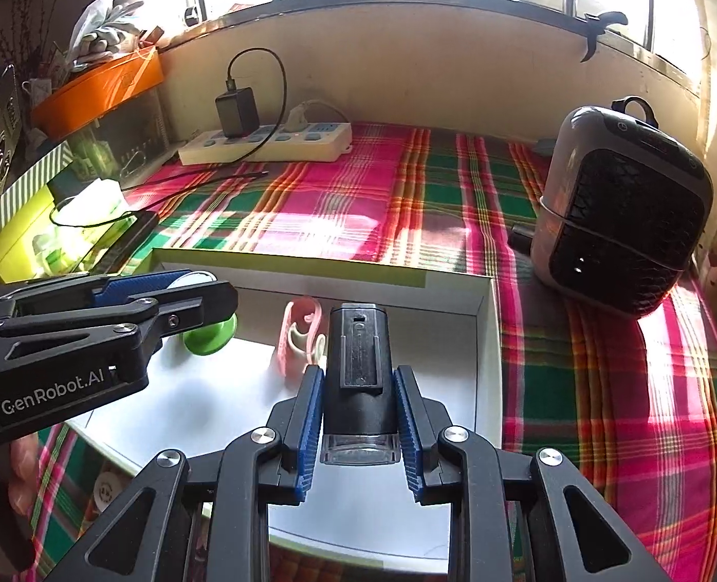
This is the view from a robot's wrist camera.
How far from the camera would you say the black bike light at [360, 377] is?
roughly 107mm
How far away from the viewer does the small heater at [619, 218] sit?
roughly 131mm
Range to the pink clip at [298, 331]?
roughly 174mm
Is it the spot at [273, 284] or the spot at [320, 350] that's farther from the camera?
the spot at [273, 284]
